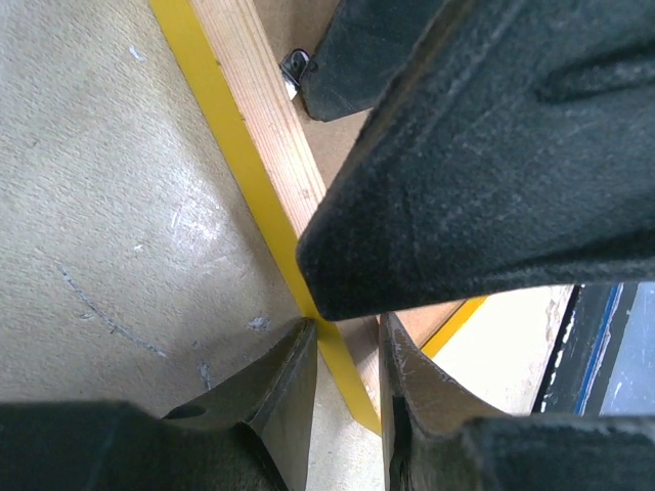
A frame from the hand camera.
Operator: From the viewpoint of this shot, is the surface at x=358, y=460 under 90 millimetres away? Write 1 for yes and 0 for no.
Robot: 0
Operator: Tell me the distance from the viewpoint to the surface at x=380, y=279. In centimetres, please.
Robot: ~6.4 centimetres
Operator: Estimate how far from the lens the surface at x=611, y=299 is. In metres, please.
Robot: ~0.331 metres
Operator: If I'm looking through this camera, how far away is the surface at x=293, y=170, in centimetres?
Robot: ~11.8 centimetres
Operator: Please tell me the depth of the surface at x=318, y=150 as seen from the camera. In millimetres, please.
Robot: ~143 millimetres
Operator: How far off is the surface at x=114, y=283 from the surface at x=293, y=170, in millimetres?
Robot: ~53 millimetres
